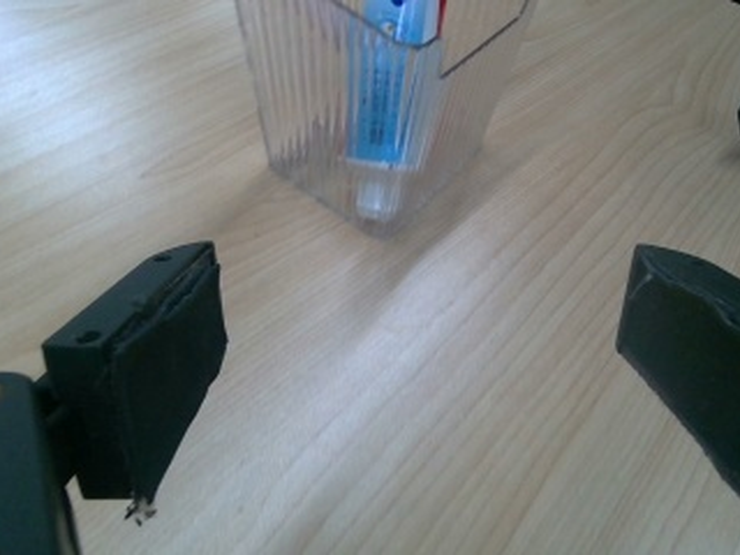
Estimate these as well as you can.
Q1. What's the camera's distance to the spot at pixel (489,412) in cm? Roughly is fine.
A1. 20

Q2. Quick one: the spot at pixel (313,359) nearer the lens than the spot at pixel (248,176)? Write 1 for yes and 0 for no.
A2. 1

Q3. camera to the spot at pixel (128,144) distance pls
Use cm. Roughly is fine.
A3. 27

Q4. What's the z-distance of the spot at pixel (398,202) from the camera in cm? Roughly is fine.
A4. 23

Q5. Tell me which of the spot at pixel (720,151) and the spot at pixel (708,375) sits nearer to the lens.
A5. spot at pixel (708,375)

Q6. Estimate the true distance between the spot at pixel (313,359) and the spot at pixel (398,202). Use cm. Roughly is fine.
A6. 8

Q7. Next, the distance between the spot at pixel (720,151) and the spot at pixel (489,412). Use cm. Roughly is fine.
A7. 24

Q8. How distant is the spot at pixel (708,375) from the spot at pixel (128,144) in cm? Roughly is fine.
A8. 28

